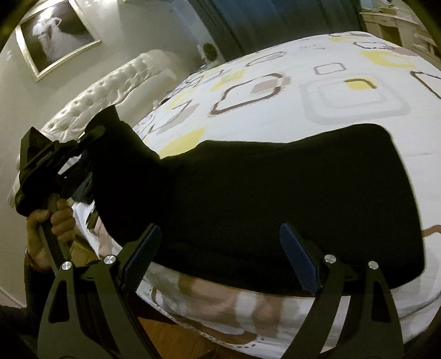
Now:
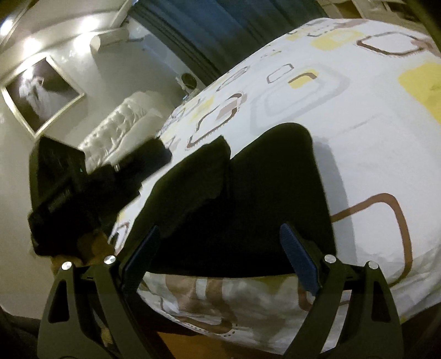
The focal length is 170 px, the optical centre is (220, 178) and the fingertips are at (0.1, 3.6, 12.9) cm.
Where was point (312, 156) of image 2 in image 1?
[404, 168]
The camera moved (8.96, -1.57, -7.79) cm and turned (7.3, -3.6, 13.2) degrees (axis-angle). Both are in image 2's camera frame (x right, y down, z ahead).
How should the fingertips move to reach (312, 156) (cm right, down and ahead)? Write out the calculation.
In image 1: (404, 168)
Lens distortion: too large to triangulate
Depth by eye ≈ 16.3 cm
Right of the camera ≈ 9.9 cm
Down from the camera ≈ -2.3 cm
From the fingertips = (right, down, depth) − fingertips = (9.9, -2.3, 16.3) − (0.1, 3.6, 12.9) = (9.8, -5.9, 3.4) cm
Between the fingers? no
